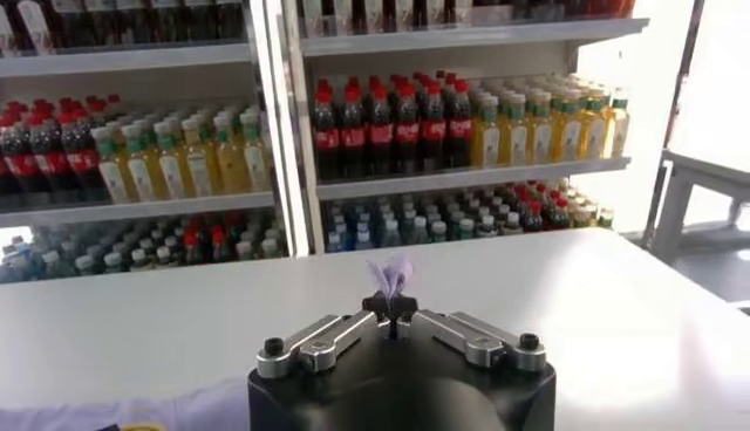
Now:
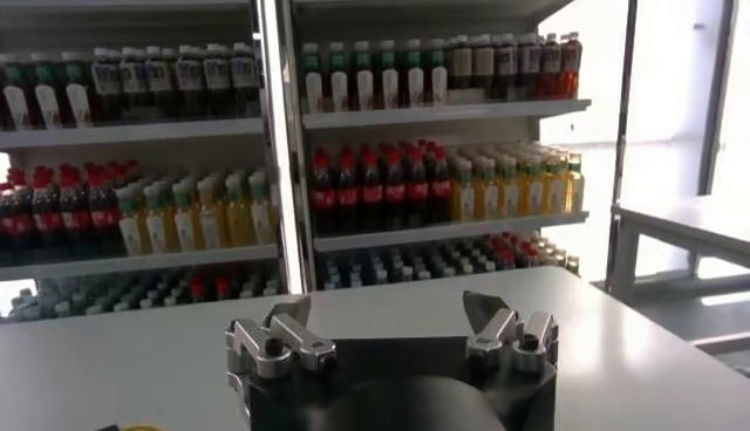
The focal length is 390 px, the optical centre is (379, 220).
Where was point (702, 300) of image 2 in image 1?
[739, 254]
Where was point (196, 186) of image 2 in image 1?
[180, 125]
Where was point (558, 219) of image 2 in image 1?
[595, 165]
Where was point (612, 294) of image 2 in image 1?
[651, 250]
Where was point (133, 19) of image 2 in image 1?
out of view
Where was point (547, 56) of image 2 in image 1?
out of view
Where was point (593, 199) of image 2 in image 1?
[637, 143]
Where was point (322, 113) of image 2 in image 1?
[323, 36]
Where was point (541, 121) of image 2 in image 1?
[582, 48]
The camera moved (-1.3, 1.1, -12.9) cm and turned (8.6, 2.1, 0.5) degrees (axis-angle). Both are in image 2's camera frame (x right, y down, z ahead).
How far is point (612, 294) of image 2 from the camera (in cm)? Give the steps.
Same point in image 1: (651, 250)
Lens distortion: small
Corrected for the turn = (651, 250) rotated by (-8.6, -2.1, -0.5) degrees = (637, 306)
Shift in x = 637 - 612 = 25 px
Pixels from centre = 637 - 379 = 258 px
Depth = (focal length * move right - pixels from centre * move ahead) / shift = (390 * (-1.3) - 258 * (-12.9)) / 25 = (-507 - (-3328.2)) / 25 = 2821.2 / 25 = 112.8 cm
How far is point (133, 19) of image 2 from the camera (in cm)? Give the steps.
Same point in image 1: out of view, so can't triangulate
Depth by eye ≈ 113.3 cm
